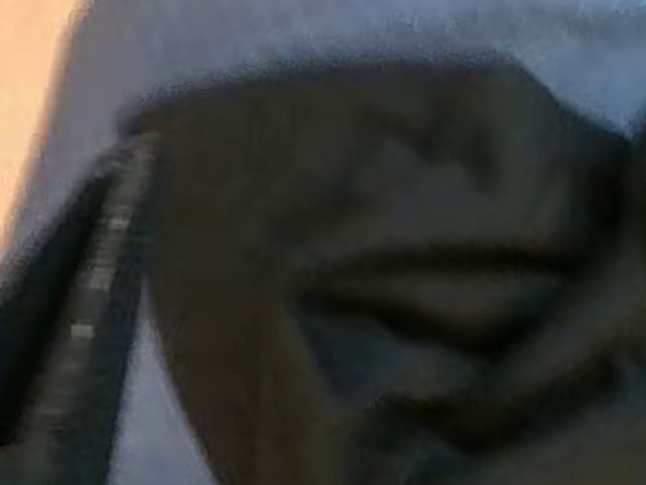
| estimated depth of pixel (453, 243) | 6.5 in |
| nearer item, pixel (389, 103) vs pixel (111, 32) | pixel (389, 103) |
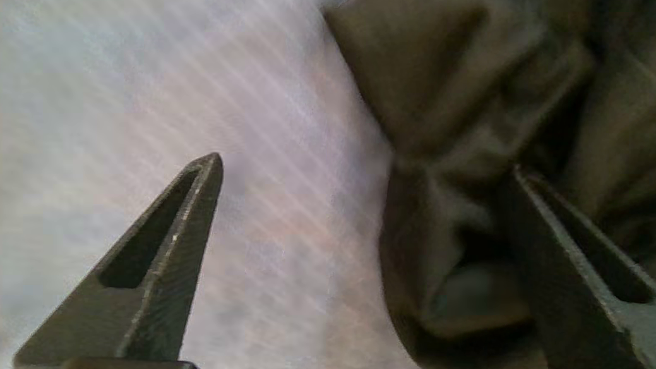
| estimated depth of pixel (435, 98) | 3.5 in |
| nearer item, pixel (218, 291) vs pixel (196, 183) | pixel (196, 183) |
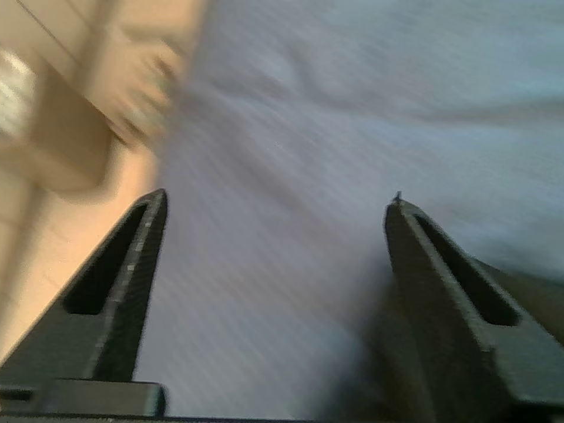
| estimated depth of pixel (500, 46) | 8.7 in |
